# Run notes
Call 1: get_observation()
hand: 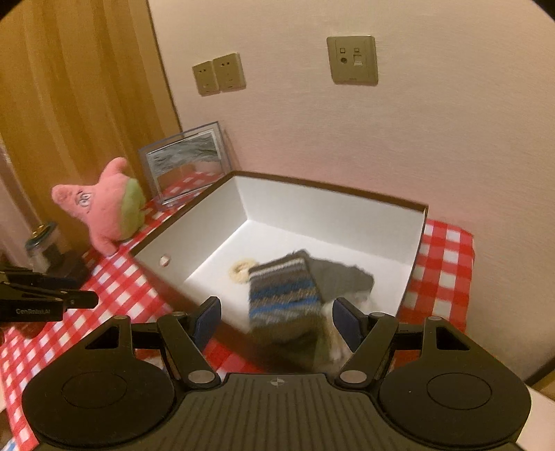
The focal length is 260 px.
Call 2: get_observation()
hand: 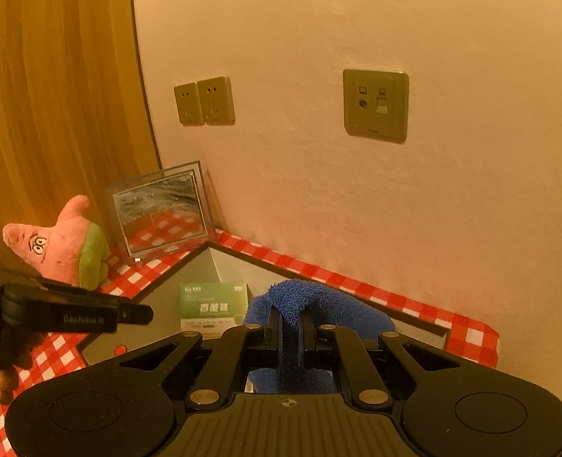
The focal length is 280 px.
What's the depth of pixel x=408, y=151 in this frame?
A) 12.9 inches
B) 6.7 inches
A)
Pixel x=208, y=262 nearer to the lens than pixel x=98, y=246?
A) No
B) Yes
B)
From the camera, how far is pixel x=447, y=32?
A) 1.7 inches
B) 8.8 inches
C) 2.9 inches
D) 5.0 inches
B)
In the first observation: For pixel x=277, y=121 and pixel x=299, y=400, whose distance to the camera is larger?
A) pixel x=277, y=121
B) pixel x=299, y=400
A)
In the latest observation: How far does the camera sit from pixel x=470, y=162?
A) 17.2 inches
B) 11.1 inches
B)
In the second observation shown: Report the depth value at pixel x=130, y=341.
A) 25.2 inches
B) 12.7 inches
B)
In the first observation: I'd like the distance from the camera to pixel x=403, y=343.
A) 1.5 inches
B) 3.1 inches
B)
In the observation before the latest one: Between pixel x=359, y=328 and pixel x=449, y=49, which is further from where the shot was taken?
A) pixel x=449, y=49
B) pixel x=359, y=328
A)
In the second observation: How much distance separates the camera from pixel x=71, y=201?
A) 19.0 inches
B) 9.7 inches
A)
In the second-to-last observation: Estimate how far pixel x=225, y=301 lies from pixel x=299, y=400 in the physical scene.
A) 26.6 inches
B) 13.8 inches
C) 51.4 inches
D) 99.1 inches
B)
